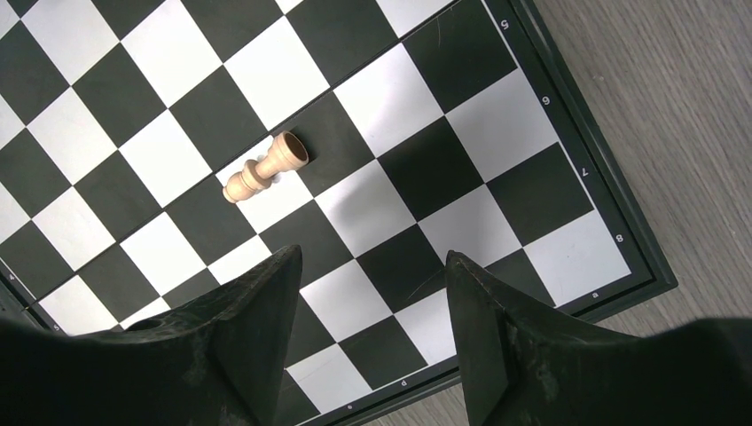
Relative to the camera, the dozen pale beige wooden chessmen near (285, 159) sits at a depth of 16.5 centimetres.
For alignment with the board near (419, 89), the direction of travel is right.
The side offset from the fingertips to the dozen pale beige wooden chessmen near (285, 159) works out to 3.7 centimetres to the left.
Projected onto the approach axis, the distance from the fingertips to the board near (419, 89) comes to 6.5 centimetres.
